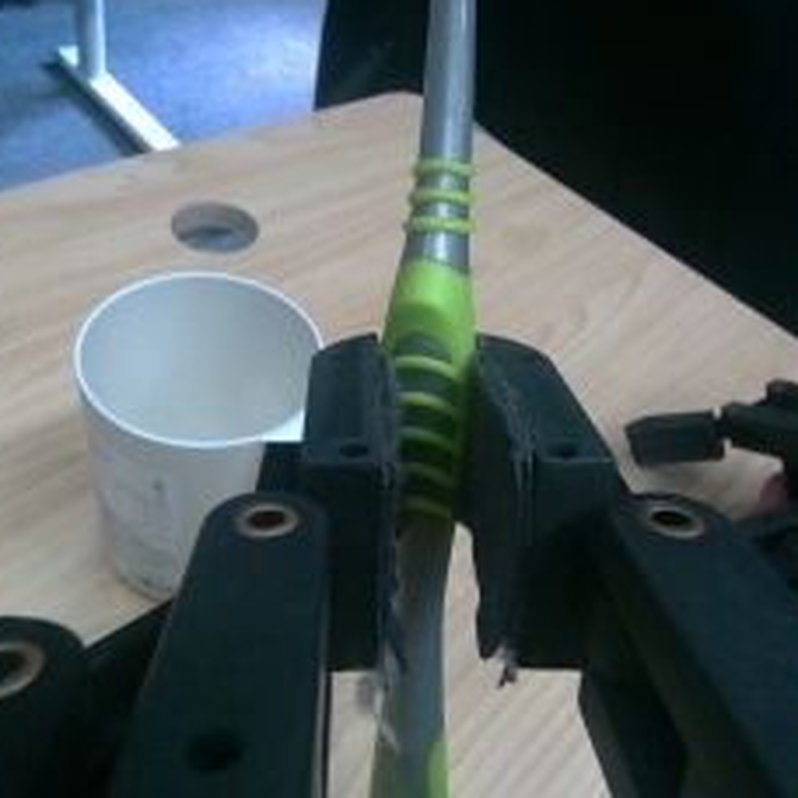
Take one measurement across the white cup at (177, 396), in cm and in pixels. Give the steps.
Real size ≈ 8.5 cm
Opposite edges: (100, 494), (264, 289)
Apparent size = sqrt((264 - 100)^2 + (494 - 289)^2) = 263 px
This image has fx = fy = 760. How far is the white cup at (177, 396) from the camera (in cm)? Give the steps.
Depth = focal length * real size / apparent size = 760 * 8.5 / 263 = 24.6 cm
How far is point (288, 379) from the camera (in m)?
0.268
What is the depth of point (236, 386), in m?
0.283
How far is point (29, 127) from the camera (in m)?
1.589
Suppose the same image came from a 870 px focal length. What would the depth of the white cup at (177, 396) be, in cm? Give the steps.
Depth = focal length * real size / apparent size = 870 * 8.5 / 263 = 28.1 cm
